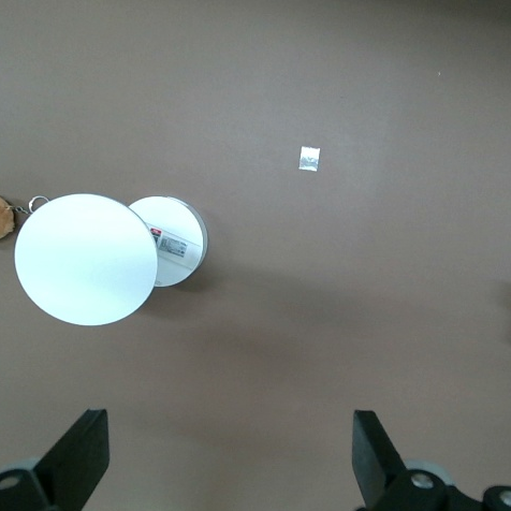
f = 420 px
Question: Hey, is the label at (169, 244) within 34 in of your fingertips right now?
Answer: yes

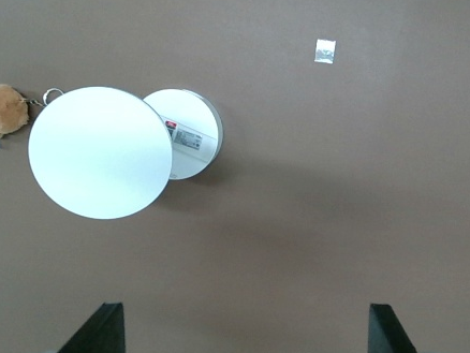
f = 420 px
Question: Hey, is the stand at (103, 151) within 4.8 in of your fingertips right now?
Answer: no

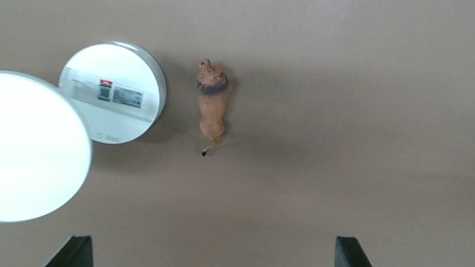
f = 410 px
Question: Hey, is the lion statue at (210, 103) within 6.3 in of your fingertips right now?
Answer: no

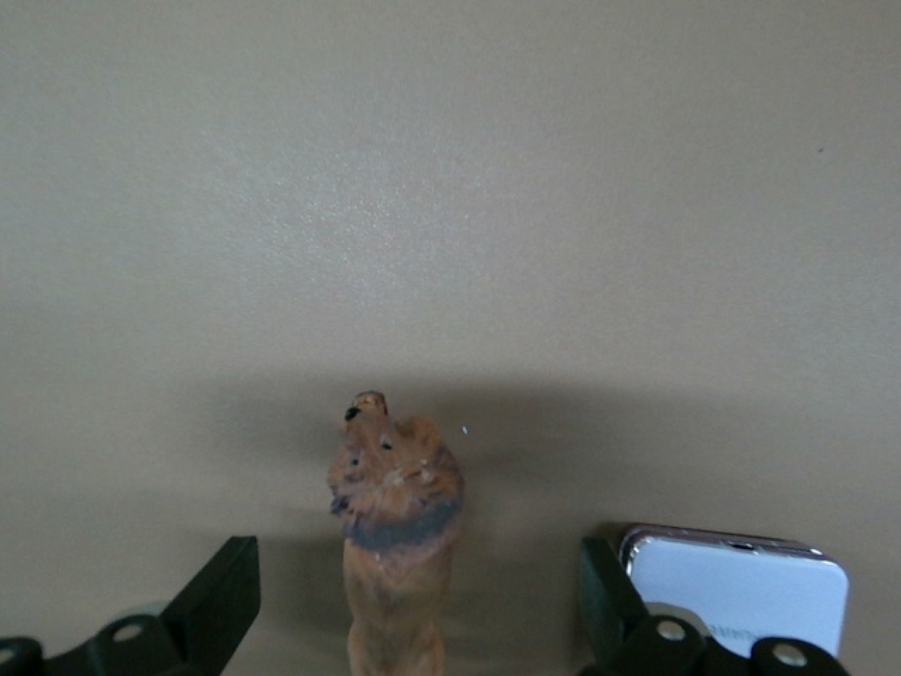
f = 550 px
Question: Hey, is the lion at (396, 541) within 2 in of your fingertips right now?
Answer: yes

